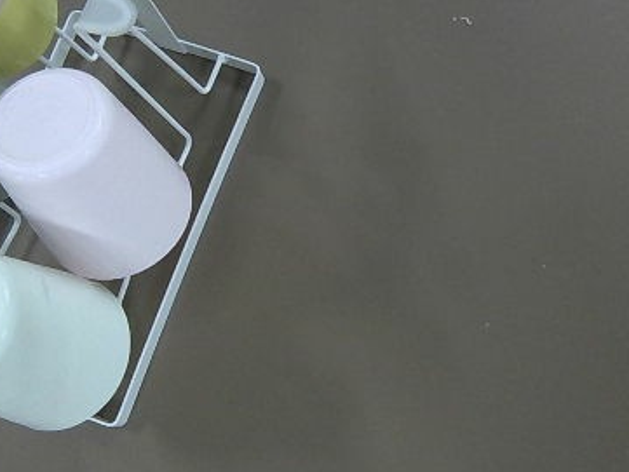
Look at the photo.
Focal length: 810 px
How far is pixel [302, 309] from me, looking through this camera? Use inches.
18.4 inches.
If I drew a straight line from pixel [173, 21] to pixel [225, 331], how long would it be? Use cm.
20.4 centimeters.
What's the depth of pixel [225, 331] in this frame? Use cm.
46.9 centimeters.
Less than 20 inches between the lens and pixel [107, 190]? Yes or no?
Yes.
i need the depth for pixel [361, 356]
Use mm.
455 millimeters.
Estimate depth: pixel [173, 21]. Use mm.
523 millimeters.
